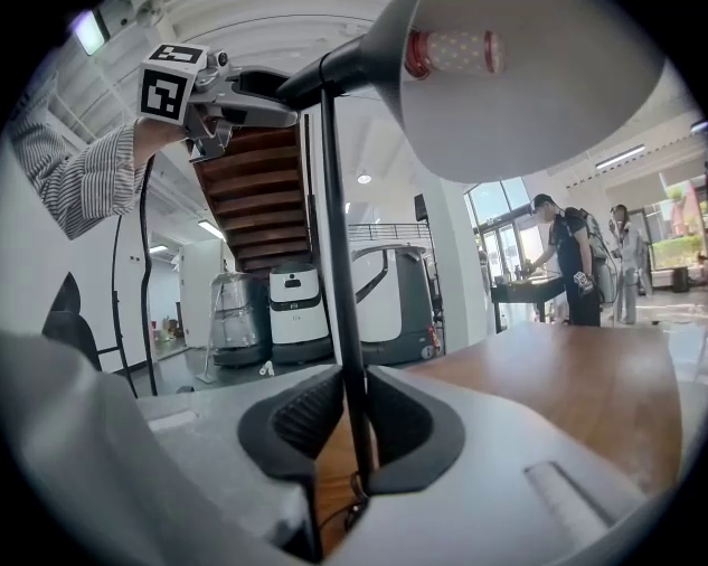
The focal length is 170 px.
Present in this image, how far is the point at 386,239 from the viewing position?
695.3 cm

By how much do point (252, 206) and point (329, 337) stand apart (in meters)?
1.857

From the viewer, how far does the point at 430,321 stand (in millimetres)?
1406

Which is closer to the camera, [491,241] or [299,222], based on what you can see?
[299,222]

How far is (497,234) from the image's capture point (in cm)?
513.4

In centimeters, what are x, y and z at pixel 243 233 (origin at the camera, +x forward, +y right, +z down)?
(218.1, -162.9, -73.1)

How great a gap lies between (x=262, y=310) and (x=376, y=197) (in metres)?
6.624

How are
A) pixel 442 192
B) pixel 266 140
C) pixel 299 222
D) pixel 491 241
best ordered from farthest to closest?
pixel 491 241
pixel 299 222
pixel 266 140
pixel 442 192

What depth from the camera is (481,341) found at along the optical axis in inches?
20.27

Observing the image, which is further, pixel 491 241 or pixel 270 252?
pixel 491 241

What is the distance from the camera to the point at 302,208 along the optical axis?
2.090 meters

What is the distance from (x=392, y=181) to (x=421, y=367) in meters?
8.266

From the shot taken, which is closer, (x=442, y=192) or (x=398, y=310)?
(x=442, y=192)

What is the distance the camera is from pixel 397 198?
275.46 inches

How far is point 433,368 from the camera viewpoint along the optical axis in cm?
42.4

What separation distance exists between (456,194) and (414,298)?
0.906m

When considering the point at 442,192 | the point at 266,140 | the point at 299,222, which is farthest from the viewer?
the point at 299,222

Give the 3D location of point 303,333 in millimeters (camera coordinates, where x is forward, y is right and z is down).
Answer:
(1651, -515, 520)

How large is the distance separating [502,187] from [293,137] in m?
6.815

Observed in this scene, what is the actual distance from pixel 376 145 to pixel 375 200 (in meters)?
2.254

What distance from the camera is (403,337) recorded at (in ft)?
4.441

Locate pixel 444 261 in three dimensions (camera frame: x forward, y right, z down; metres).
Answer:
(1.155, 0.670, -0.162)

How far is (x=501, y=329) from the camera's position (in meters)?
1.224
